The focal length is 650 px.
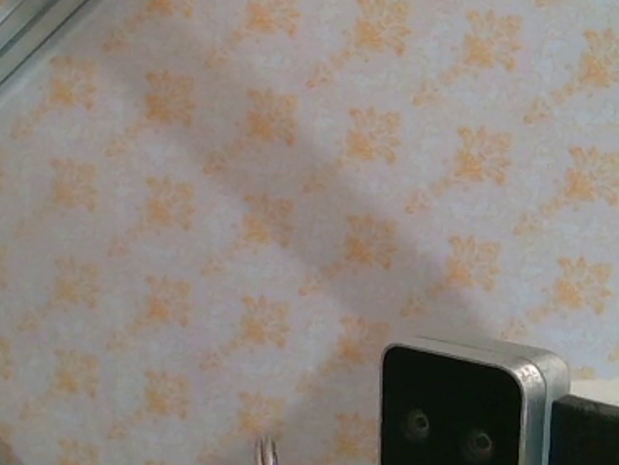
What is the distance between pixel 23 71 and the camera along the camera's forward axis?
591mm

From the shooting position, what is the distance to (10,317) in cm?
62.4

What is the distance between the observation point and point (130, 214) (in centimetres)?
60.4

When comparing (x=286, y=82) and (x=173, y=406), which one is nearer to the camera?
(x=286, y=82)

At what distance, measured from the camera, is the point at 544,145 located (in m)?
0.570

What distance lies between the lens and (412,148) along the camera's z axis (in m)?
0.580

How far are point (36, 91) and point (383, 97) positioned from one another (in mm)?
319

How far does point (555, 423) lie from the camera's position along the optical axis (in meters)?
0.154

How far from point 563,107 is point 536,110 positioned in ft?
0.073

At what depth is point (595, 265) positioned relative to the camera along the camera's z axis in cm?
57.7

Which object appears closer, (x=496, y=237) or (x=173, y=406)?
(x=496, y=237)

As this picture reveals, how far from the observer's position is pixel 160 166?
59.7 cm

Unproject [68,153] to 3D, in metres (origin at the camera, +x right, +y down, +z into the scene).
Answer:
(-0.228, -0.074, 0.602)

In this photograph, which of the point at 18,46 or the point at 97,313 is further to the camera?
the point at 97,313

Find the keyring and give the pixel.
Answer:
[268,464]

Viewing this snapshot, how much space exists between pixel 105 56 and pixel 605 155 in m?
0.445

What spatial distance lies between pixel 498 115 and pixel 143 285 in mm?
355

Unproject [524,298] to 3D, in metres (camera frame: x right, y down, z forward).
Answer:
(0.190, 0.059, 0.585)
